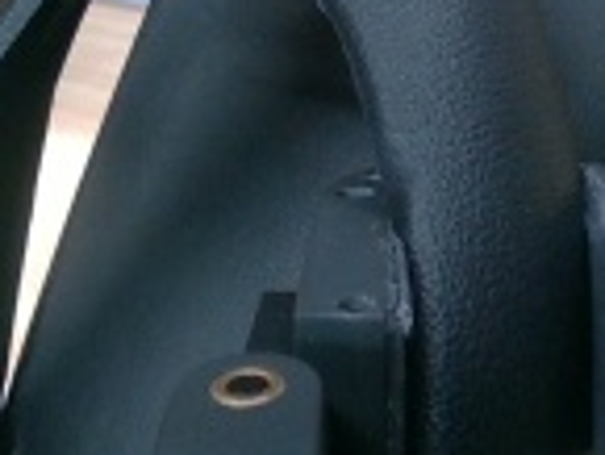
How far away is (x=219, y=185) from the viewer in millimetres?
152

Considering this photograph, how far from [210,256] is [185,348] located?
0.015 m

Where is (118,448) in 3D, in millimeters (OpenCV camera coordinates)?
(-28, 35, 148)

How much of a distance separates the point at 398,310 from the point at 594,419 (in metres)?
0.023

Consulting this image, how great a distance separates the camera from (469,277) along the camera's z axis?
78mm

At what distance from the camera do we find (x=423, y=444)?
0.078m

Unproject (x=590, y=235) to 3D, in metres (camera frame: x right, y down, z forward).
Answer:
(0.027, 0.001, 0.082)

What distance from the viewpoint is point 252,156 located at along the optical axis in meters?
0.151

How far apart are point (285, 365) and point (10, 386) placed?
0.402ft

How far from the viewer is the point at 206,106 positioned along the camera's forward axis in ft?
0.532

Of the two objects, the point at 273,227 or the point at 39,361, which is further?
the point at 39,361

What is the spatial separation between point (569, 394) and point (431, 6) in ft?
0.125

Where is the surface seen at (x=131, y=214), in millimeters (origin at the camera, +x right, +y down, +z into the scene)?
(-30, -2, 166)

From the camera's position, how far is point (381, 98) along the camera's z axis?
85mm

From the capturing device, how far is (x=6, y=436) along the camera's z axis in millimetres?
177

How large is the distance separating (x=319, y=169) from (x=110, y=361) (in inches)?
1.89

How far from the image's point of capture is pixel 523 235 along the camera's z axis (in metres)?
0.079

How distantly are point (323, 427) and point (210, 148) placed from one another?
9.7cm

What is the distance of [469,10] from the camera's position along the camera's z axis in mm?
83
